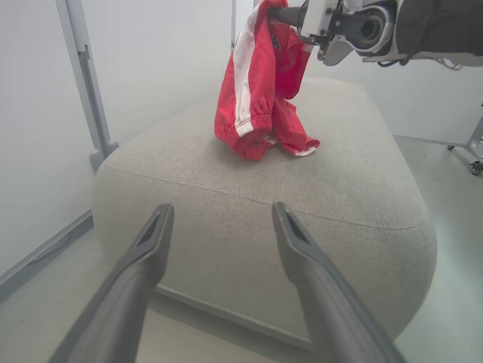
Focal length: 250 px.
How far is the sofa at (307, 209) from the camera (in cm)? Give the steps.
Actual span ~ 53.5 cm
Opposite edges: (93, 214), (426, 207)
Span in the image = sqrt((426 - 93)**2 + (214 - 207)**2) = 333 px
Depth = focal length * actual span / span in the image = 250 * 53.5 / 333 = 40.2 cm
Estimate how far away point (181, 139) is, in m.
0.45
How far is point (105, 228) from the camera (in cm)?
45.2
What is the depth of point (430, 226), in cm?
31.5
